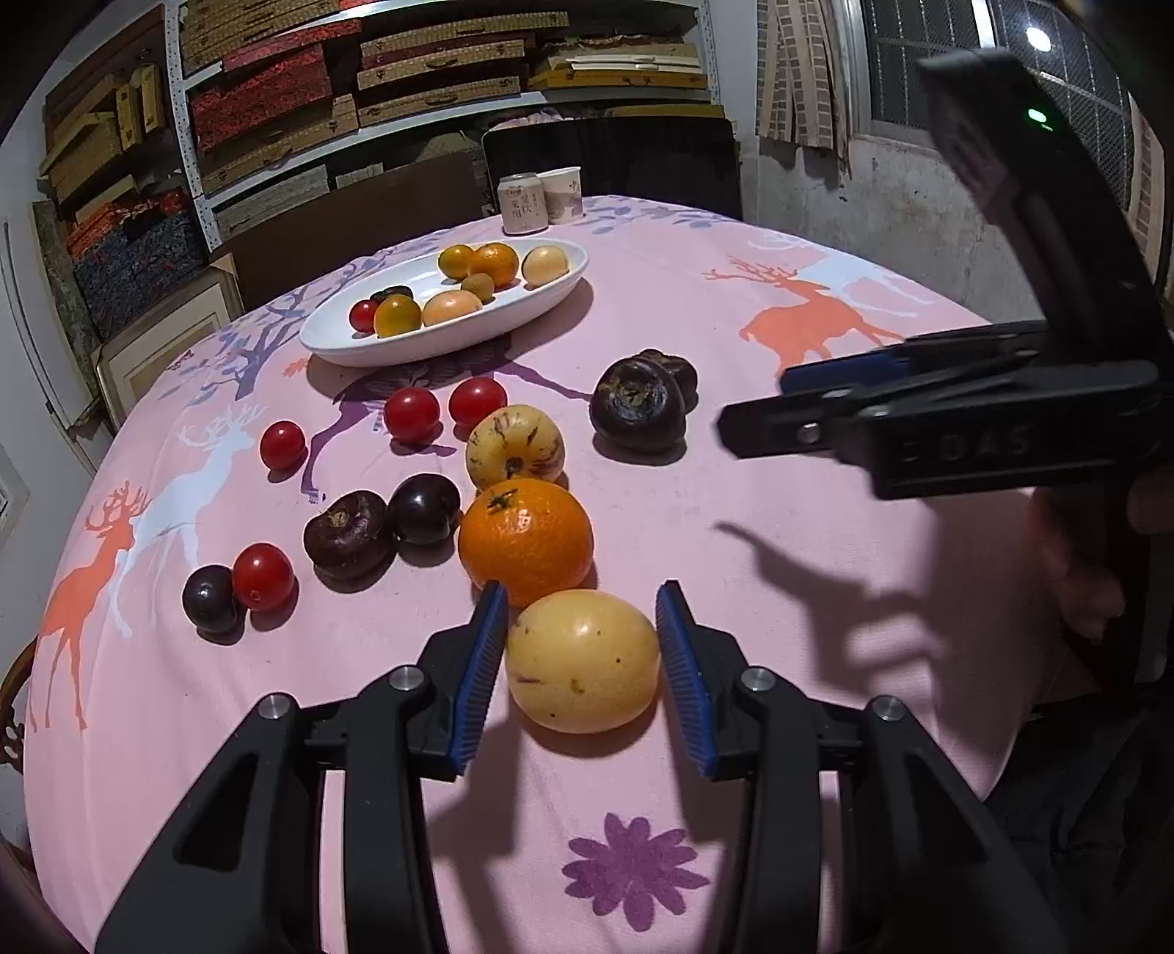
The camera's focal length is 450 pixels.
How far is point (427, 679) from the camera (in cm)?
7.5
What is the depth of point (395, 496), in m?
0.173
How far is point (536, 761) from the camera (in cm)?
11.2
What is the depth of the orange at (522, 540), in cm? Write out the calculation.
Physical size: about 4.4 cm
Edge pixels: (463, 563), (587, 515)
Apparent size = sqrt((587 - 463)^2 + (563 - 515)^2) = 133 px
Depth = focal length * physical size / apparent size = 450 * 4.4 / 133 = 14.9 cm
